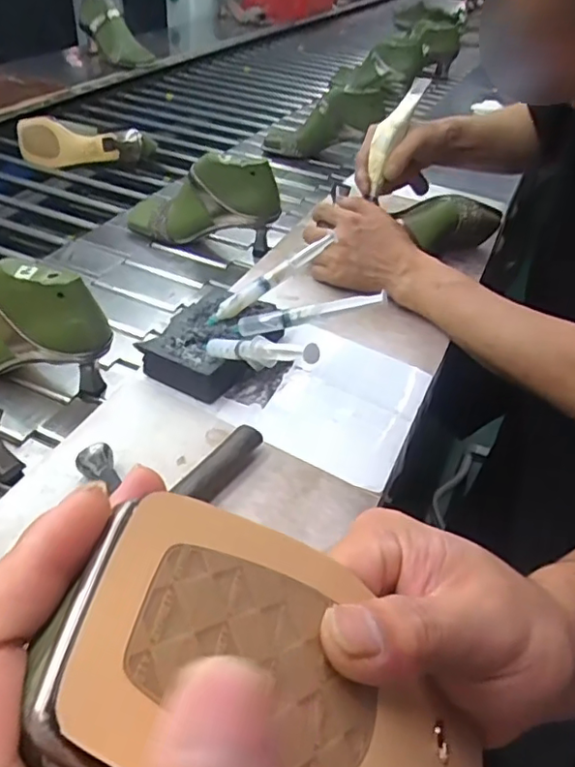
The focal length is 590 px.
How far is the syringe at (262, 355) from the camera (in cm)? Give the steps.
Opposite edges: (207, 355), (319, 349)
True size ≈ 8.9 cm
Size in the image = √((319 - 207)² + (355 - 349)²) = 112 px
Distance = focal length · true size / size in the image = 590 · 8.9 / 112 = 46.9 cm
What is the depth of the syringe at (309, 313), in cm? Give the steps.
Opposite edges: (234, 329), (387, 297)
True size ≈ 13.8 cm
Size in the image = √((387 - 234)² + (329 - 297)²) = 156 px
Distance = focal length · true size / size in the image = 590 · 13.8 / 156 = 52.2 cm
